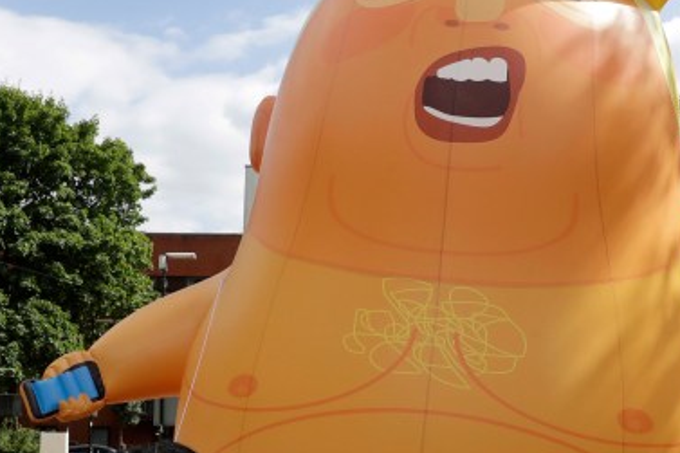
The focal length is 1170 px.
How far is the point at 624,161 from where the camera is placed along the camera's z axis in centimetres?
625

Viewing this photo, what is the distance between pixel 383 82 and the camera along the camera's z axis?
6.38 m

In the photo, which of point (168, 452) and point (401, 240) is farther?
point (401, 240)

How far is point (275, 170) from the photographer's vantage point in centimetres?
675

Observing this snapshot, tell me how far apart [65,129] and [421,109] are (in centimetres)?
3378

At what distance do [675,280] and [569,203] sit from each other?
825 millimetres

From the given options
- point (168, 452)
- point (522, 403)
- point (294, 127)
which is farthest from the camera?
point (294, 127)

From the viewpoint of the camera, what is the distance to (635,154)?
6.30 m

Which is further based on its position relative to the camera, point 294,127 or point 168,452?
point 294,127

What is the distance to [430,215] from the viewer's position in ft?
19.9

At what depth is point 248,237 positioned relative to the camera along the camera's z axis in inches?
272

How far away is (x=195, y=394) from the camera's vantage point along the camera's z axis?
6410 millimetres

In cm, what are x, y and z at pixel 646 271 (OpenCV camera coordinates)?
(165, 24, 618)

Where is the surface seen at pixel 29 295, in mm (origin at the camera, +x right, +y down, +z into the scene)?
(-9374, 2146, 36817)

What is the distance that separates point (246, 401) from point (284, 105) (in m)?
1.84

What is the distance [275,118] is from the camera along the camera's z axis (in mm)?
7066

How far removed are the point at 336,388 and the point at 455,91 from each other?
5.62 ft

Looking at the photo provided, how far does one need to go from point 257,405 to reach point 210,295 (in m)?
1.32

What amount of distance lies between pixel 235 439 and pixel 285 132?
1799 mm

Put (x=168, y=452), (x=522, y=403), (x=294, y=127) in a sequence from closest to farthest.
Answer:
(x=168, y=452) → (x=522, y=403) → (x=294, y=127)

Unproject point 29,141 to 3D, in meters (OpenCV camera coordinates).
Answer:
(-9.55, -2.56, 38.02)

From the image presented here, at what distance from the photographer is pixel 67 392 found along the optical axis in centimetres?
690
